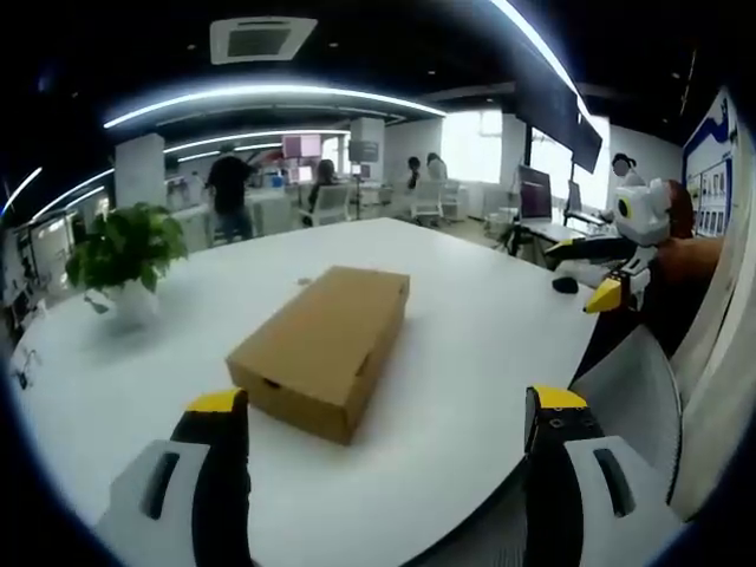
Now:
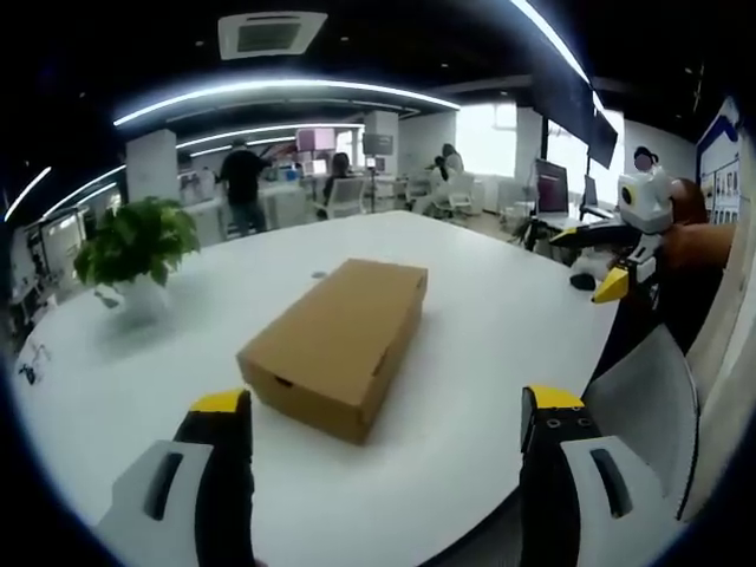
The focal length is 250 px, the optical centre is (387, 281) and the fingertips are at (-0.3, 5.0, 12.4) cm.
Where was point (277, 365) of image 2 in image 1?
[265, 368]
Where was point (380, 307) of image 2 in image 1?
[364, 312]
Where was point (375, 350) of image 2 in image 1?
[358, 352]
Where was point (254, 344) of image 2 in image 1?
[243, 348]
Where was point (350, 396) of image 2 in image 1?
[335, 397]
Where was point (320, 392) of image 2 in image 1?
[306, 393]
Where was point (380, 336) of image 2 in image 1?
[364, 339]
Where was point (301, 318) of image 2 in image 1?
[288, 323]
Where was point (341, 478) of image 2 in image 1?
[329, 477]
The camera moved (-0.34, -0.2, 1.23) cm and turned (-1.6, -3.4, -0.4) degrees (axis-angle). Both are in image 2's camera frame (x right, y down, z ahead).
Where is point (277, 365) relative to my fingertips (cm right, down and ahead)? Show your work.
In image 1: (265, 368)
Lens distortion: too large to triangulate
Depth by eye ~ 22.8 cm
Right of the camera ~ -11.3 cm
Down from the camera ~ 8.6 cm
Offset = (right, down, depth) - fingertips = (-11.3, 8.6, 22.8) - (-0.3, 5.0, 12.4) = (-11.0, 3.6, 10.4) cm
Between the fingers? no
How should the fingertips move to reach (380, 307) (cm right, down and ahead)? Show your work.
In image 1: (364, 312)
Lens distortion: small
With the camera's turn undone = (364, 312) rotated by (1.6, 3.4, 0.4) degrees = (379, 305)
Shift in y = 305 - 307 = -2 px, too small to triangulate
Depth by eye ~ 33.0 cm
Right of the camera = (x - centre x) * depth / focal length = (380 - 387) * 33.0 / 250 = -0.9 cm
Down from the camera = (y - centre y) * depth / focal length = (307 - 281) * 33.0 / 250 = 3.4 cm
Offset = (right, down, depth) - fingertips = (-0.9, 3.4, 33.0) - (-0.3, 5.0, 12.4) = (-0.6, -1.6, 20.6) cm
Between the fingers? no
